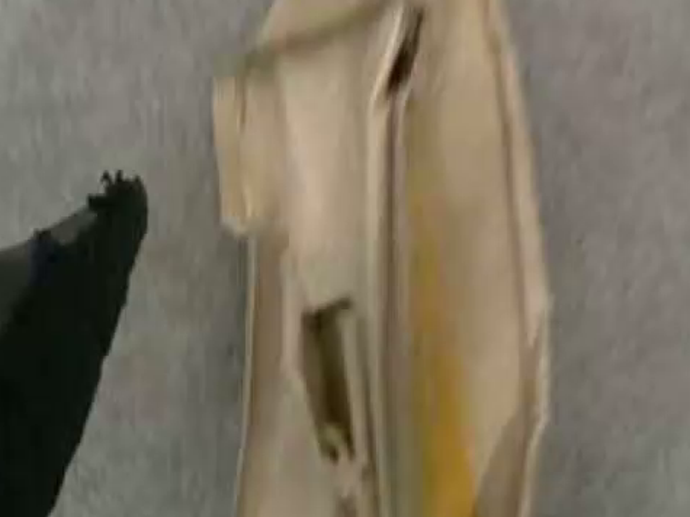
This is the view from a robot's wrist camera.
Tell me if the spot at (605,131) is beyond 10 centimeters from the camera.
Yes.
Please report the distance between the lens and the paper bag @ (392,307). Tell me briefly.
Around 16.6 centimeters.
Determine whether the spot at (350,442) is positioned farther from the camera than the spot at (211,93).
No.
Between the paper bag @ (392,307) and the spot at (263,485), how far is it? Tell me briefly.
~5.2 centimeters
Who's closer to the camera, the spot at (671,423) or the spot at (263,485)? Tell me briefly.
The spot at (263,485), I think.
